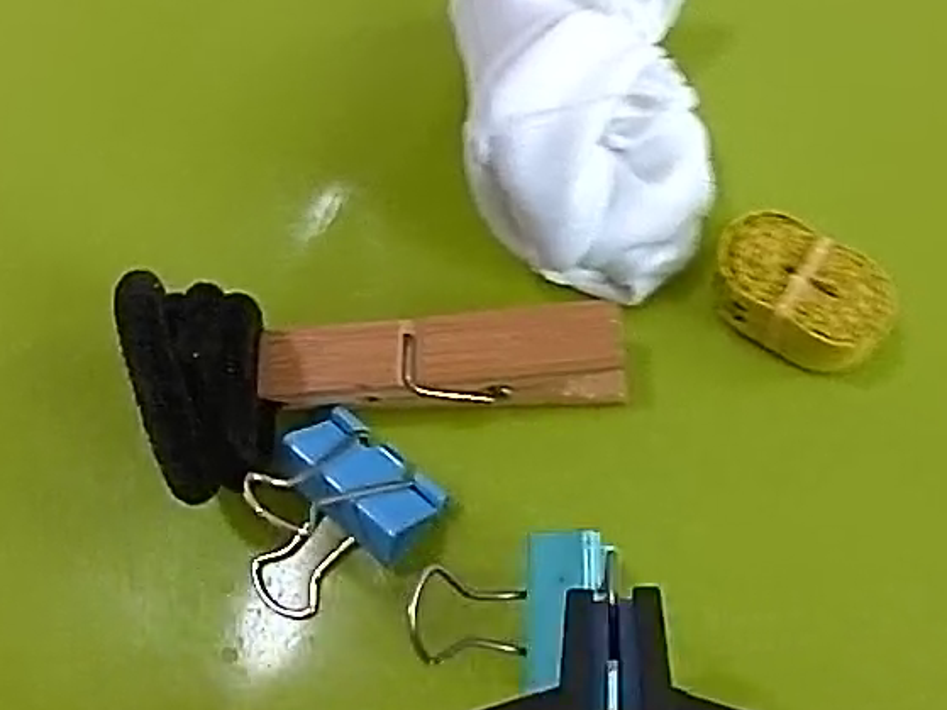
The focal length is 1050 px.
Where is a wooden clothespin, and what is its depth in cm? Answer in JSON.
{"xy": [466, 363], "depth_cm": 16.5}
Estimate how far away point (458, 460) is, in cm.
17.2
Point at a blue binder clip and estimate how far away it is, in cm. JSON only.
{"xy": [365, 499], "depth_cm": 16.0}
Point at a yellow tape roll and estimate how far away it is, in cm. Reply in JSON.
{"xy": [805, 295], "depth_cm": 16.7}
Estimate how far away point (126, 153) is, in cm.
19.9
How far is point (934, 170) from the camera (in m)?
0.191
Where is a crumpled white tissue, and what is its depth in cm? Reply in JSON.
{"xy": [593, 100], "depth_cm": 15.5}
